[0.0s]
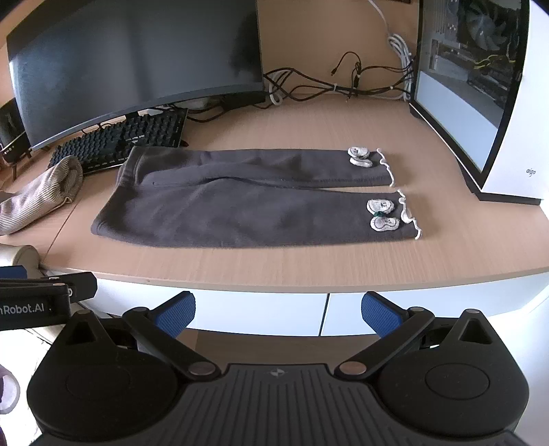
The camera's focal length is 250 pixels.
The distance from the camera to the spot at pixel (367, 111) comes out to 54.0 cm.
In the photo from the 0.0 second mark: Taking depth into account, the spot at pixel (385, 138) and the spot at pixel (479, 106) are 20.7 cm apart.
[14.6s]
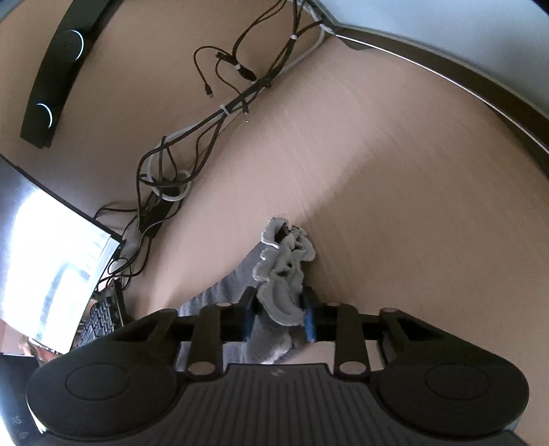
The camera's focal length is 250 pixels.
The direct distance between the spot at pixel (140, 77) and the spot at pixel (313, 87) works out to 27.4 cm.
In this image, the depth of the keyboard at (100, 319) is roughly 40.5 cm.
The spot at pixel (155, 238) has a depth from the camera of 45.6 cm.
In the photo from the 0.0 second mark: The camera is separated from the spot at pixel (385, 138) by 45.1 cm.
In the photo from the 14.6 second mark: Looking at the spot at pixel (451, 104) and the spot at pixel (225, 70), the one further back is the spot at pixel (225, 70).
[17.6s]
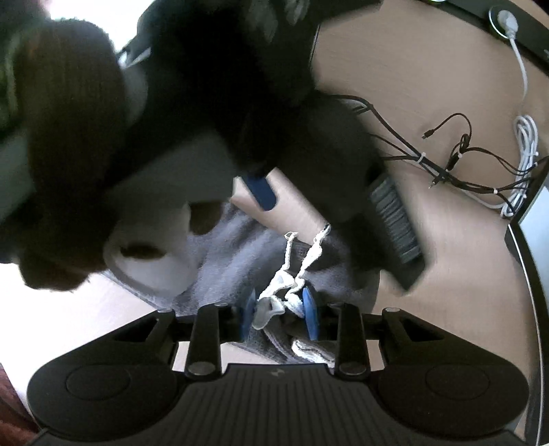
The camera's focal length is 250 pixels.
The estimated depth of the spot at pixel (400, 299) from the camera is 20.4 cm.
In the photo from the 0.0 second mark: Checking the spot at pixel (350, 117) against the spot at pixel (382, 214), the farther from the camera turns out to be the spot at pixel (350, 117).
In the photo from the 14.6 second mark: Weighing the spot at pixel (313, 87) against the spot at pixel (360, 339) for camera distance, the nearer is the spot at pixel (360, 339).
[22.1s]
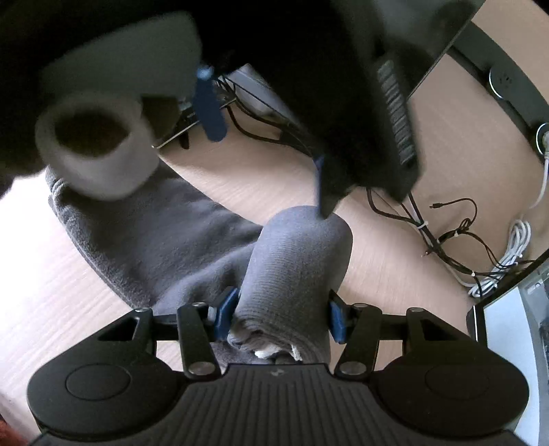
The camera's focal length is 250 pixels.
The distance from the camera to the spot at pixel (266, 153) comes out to 35.1 cm.
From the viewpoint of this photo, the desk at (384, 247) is 35.2 cm away.
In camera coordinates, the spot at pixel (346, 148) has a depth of 8.9 cm.
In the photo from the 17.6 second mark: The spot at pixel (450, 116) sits 31.5 cm from the camera.
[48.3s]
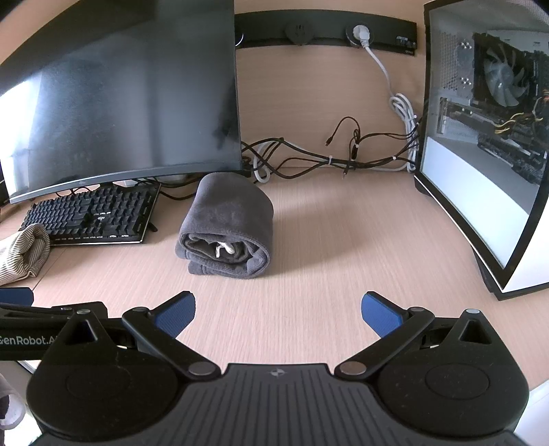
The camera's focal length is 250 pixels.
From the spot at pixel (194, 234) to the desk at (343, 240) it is 21.5 cm.
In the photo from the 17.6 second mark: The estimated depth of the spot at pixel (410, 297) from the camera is 20.6 cm.
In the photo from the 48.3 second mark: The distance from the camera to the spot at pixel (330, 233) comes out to 39.2 cm.
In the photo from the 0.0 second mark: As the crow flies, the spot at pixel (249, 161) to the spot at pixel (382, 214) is 22.1 cm.
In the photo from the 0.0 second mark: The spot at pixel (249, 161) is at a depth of 40.1 cm.
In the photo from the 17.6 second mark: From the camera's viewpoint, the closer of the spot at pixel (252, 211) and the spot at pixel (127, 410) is the spot at pixel (127, 410).
